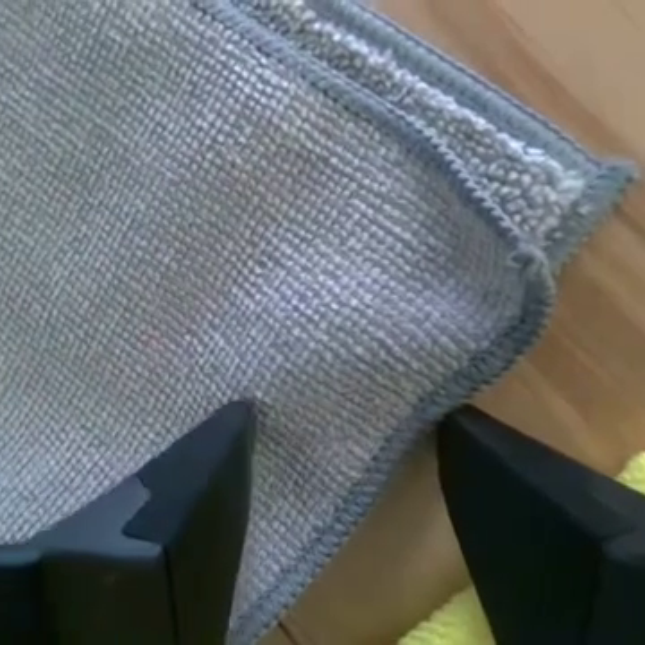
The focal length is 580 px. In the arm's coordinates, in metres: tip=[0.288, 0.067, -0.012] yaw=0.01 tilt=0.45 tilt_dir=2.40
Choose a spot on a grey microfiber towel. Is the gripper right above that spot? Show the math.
Grey microfiber towel: pixel (97, 215)
Spot straight below the gripper: (350, 423)
Offset right in the picture ~ -0.051 m
Offset up in the picture ~ 0.040 m
Picture right, in the arm's axes = (cos(yaw), sin(yaw)) = (cos(0.01), sin(0.01)) = (1.000, 0.010)
Picture up, in the arm's axes = (-sin(yaw), cos(yaw)) = (-0.010, 1.000)
Move = offset right * picture right + offset up * picture up = -0.051 * (1.000, 0.010) + 0.040 * (-0.010, 1.000) = (-0.051, 0.039) m
Goal = tip + move = (0.288, 0.067) + (-0.051, 0.039) = (0.237, 0.106) m
Distance to move = sqrt((-0.051)**2 + 0.039**2) = 0.064 m
Lined up (within 0.02 m)? 0.064 >= 0.02, so no
